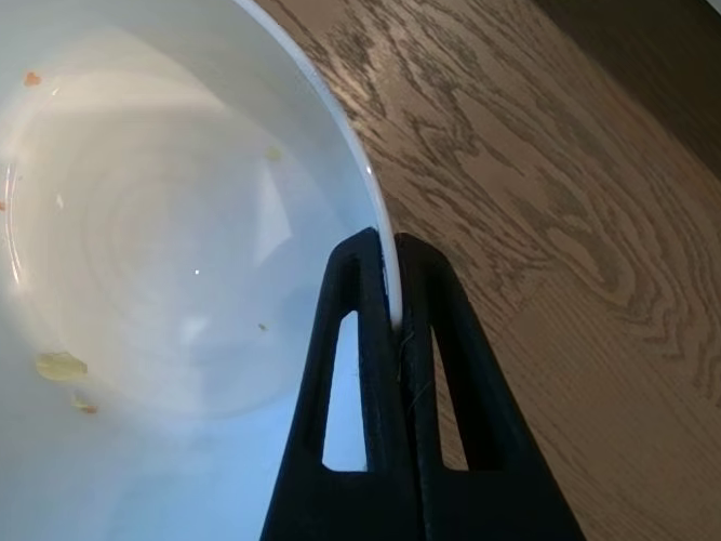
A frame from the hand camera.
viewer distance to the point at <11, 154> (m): 0.168
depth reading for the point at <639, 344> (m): 0.686
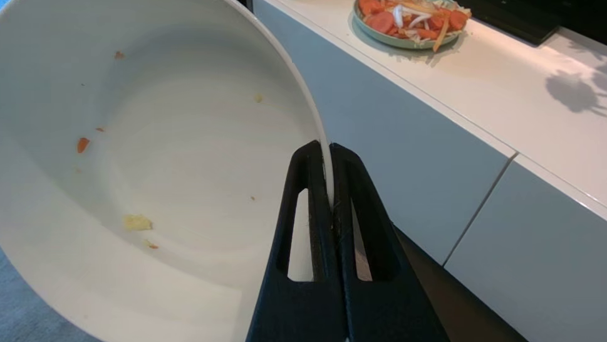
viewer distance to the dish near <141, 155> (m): 0.174
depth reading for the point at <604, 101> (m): 0.616
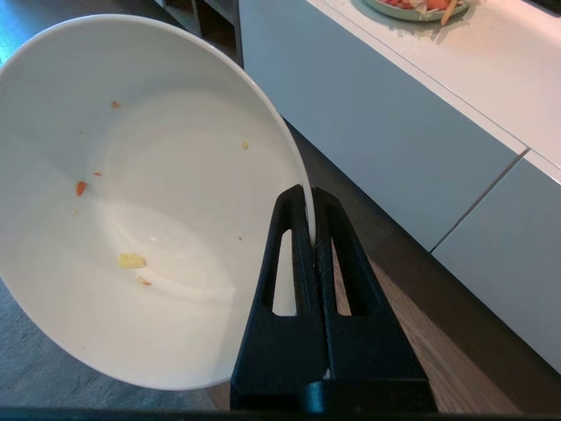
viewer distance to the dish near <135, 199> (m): 0.177
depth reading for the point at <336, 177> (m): 0.911
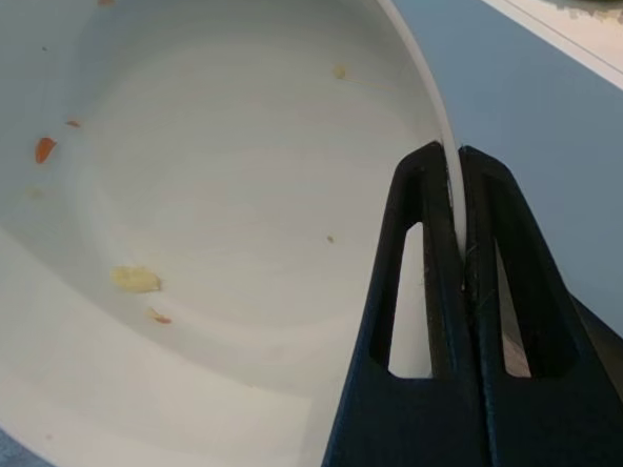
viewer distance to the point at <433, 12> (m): 0.734
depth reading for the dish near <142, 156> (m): 0.183
